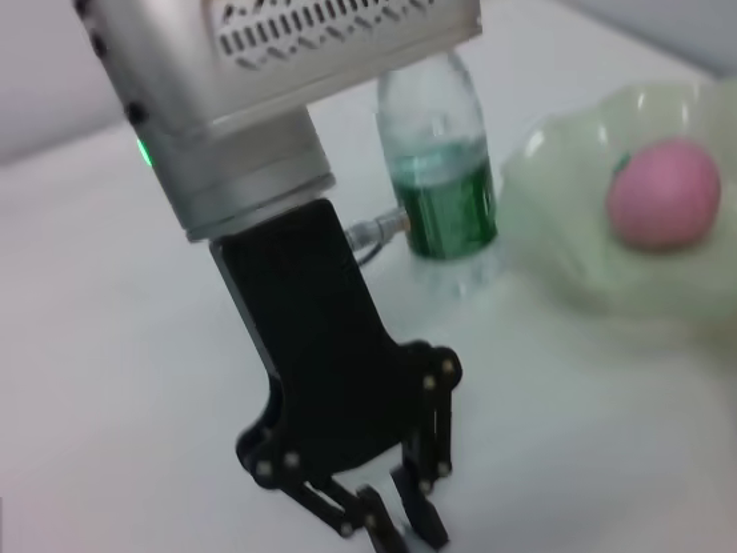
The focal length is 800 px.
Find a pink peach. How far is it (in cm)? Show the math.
Position in the image: (663, 192)
Edges: (607, 205), (720, 186)
Span in the image = √((720 - 607)² + (205 - 186)²) = 115 px
Actual span ≈ 6.4 cm
Distance = focal length · actual span / span in the image = 800 · 6.4 / 115 = 44.5 cm
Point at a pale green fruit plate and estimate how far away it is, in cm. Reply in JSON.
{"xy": [667, 279], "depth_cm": 47.4}
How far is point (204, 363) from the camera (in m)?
0.500
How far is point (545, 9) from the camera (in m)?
0.826
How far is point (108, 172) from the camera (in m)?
0.733
